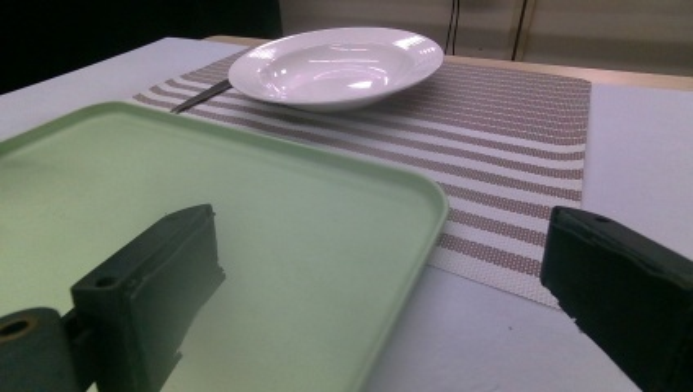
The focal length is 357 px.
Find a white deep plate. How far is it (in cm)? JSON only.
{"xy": [335, 65], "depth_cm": 40.4}
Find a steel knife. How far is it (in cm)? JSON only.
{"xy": [200, 95], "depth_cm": 38.6}
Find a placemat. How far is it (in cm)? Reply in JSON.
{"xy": [506, 123], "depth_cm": 28.9}
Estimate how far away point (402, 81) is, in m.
0.331
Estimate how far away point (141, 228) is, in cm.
22.1
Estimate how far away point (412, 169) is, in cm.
25.0
